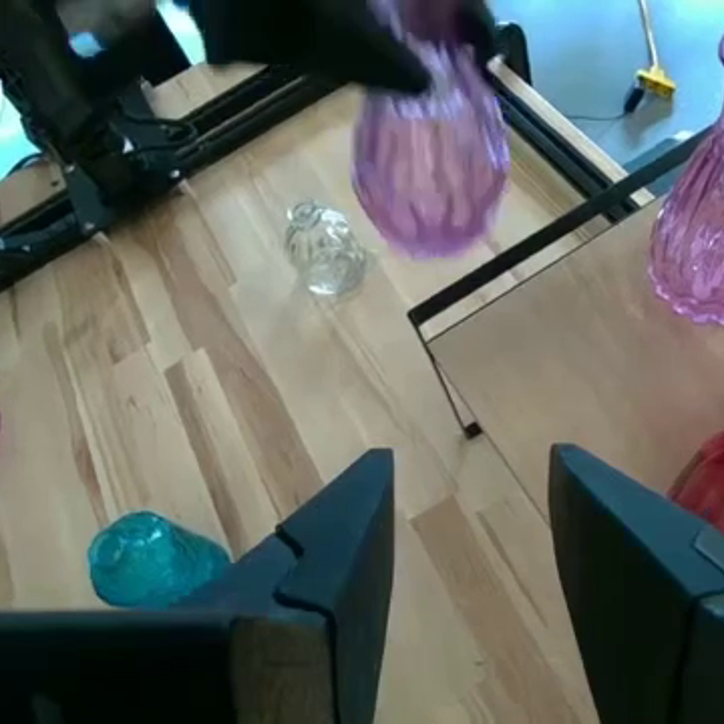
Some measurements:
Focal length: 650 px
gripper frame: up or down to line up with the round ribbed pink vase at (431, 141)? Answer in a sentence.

For pointing at the round ribbed pink vase at (431, 141), the required vertical shift in the tool frame is up.

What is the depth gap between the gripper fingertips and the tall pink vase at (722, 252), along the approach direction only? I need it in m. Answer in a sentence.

Looking down the gripper's axis, the fingertips are behind the tall pink vase at (722, 252) by 0.206 m.

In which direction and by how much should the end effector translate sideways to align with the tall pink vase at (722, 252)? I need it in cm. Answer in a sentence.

The lateral move that lines the hand up with the tall pink vase at (722, 252) is 13.4 cm to the right.

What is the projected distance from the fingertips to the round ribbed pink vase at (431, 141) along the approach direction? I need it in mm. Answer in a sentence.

To be level with the round ribbed pink vase at (431, 141), the gripper must still advance 138 mm.

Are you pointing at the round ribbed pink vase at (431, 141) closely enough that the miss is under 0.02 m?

no

